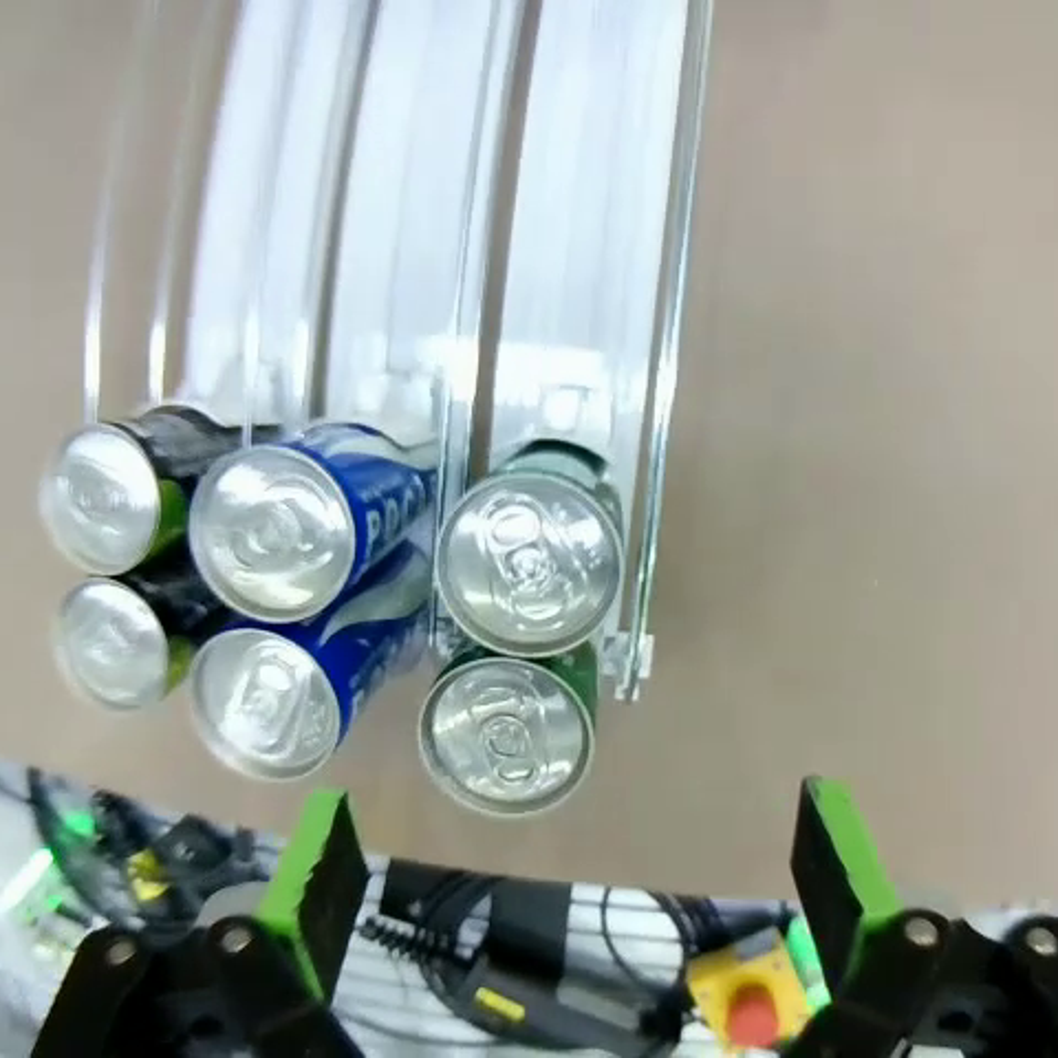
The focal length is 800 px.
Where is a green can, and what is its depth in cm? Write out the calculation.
Pixel: (503, 721)
Endpoints: (419, 730), (594, 730)
Size in pixels = 594 - 419 = 175 px
Physical size ≈ 5.0 cm
Distance from the camera = focal length × physical size / size in pixels = 800 × 5.0 / 175 = 22.9 cm
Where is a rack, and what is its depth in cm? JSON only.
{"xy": [455, 192], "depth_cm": 32.1}
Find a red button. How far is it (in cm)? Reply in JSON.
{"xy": [754, 1026], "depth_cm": 47.0}
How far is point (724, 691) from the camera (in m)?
0.371
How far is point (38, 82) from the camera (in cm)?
31.0
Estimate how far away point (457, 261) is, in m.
0.327
